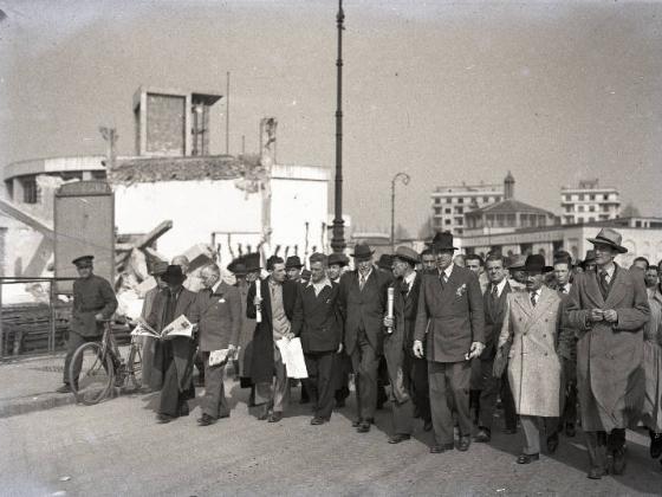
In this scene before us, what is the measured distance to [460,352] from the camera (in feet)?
23.4

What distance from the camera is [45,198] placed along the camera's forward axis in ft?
106

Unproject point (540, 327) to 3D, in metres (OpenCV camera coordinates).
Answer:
(2.00, 0.75, 6.79)

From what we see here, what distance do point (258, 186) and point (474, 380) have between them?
911 inches

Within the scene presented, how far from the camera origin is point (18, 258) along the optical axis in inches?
953

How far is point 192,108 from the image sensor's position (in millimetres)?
40554

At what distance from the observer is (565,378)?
755 cm

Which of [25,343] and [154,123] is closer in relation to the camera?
[25,343]

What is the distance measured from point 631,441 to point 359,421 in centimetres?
295

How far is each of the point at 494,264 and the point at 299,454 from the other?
3341 millimetres

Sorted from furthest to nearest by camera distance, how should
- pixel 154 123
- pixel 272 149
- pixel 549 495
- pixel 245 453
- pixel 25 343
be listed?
pixel 154 123
pixel 272 149
pixel 25 343
pixel 245 453
pixel 549 495

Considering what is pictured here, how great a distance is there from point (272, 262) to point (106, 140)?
77.9ft

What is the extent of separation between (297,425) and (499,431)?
236cm

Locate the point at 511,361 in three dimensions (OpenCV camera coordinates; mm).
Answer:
(1760, 1102, 6949)

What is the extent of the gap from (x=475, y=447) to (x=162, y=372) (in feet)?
12.9

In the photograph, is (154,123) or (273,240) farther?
(154,123)

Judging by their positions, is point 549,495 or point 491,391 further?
point 491,391

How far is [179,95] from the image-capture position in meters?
38.5

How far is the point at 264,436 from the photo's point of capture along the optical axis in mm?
7880

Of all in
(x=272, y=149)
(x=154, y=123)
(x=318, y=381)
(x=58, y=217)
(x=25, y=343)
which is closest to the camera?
(x=318, y=381)

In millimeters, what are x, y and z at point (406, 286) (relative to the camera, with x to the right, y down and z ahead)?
(885, 453, 8393)

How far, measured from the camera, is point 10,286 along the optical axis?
17.3m

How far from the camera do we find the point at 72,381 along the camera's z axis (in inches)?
374
